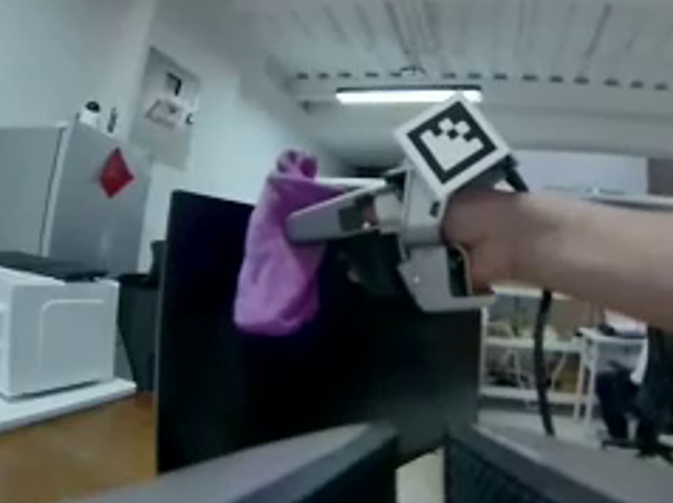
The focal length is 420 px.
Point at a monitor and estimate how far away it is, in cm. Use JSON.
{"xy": [227, 346], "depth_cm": 37.6}
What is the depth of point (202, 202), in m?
0.368
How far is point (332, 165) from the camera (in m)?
4.611
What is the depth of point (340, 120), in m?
4.031
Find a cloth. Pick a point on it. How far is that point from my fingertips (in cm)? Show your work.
Where the fingertips would meet: at (425, 415), depth: about 11.0 cm
Cloth: at (275, 255), depth: about 33.5 cm
Forward = object depth - fingertip depth = 33.5 - 11.0 = 22.5 cm
Right of the fingertips: about -10.5 cm
Down from the fingertips: about -2.4 cm
Straight-line distance = sqrt(forward^2 + right^2 + down^2) = sqrt(22.5^2 + (-10.5)^2 + (-2.4)^2) = 24.9 cm
